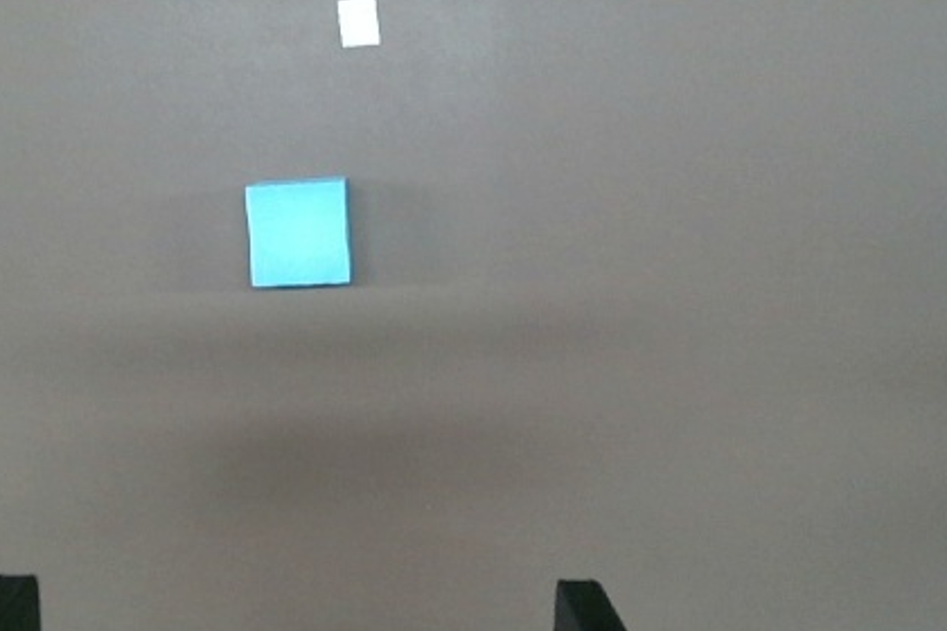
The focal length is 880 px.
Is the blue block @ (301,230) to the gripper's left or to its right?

Left.

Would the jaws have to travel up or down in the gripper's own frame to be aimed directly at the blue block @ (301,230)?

Up.

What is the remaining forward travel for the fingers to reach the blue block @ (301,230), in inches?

About 14.9 in.

